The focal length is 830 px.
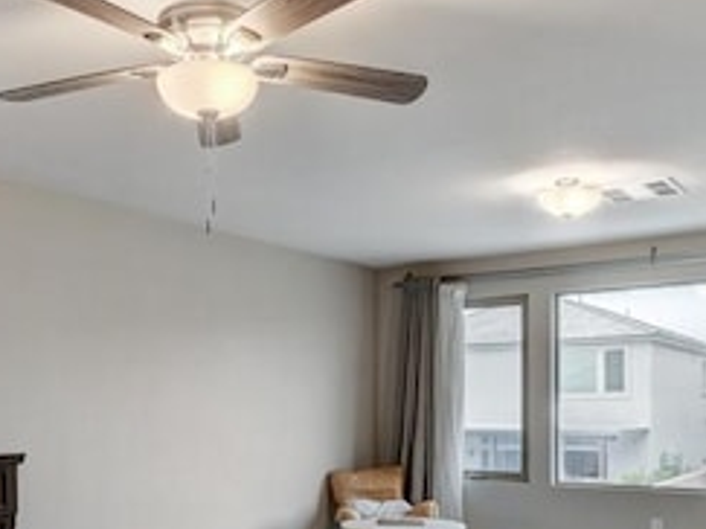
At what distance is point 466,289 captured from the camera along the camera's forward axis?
6.63 m

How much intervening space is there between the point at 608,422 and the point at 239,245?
2.97m

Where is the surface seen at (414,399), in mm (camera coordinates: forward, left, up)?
(6570, -469, -1095)

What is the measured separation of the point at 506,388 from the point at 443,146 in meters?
3.12

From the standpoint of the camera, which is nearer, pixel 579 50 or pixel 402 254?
pixel 579 50

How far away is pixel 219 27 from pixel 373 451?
16.5 feet

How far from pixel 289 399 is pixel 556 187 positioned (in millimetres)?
2661

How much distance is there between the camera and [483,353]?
6703mm

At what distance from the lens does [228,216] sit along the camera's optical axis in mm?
5232

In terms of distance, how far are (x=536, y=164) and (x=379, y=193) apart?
2.93 ft

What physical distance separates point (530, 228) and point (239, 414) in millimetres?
2291

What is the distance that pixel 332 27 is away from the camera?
8.99 ft

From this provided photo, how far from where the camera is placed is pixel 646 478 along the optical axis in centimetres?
599

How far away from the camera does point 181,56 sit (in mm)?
2477

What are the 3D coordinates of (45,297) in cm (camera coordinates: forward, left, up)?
(446, 169, -19)

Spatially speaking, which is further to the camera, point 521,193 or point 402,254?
point 402,254

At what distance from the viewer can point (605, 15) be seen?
272 cm

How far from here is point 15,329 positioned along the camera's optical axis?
4.29m

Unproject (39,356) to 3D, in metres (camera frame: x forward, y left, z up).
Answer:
(4.39, 1.71, -0.50)

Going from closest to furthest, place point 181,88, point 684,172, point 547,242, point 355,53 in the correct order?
point 181,88 → point 355,53 → point 684,172 → point 547,242

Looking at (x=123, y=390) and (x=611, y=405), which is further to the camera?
(x=611, y=405)

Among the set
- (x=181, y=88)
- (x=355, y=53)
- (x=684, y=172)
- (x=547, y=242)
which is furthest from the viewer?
(x=547, y=242)

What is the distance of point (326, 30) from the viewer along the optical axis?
276cm
